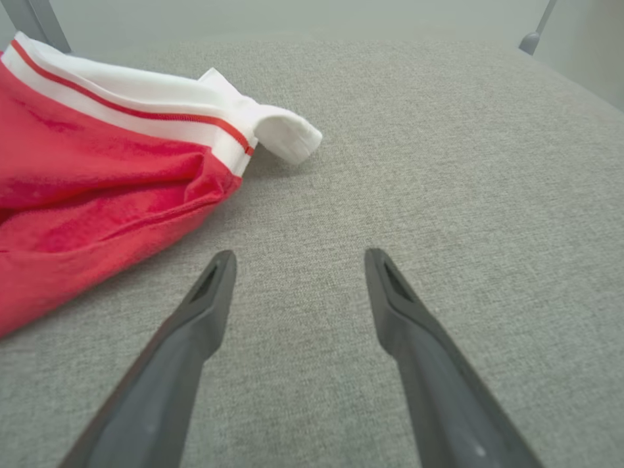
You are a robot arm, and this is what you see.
Of the two, the spot at pixel (136, 407) and the garment at pixel (17, 194), the farther is the garment at pixel (17, 194).
The vector from the spot at pixel (250, 77) to the garment at pixel (17, 194) has a length of 0.18 m.
The spot at pixel (340, 171) has a depth from the camera of 0.18 m.
The distance between the lens and the spot at pixel (530, 124) is 0.23 m.
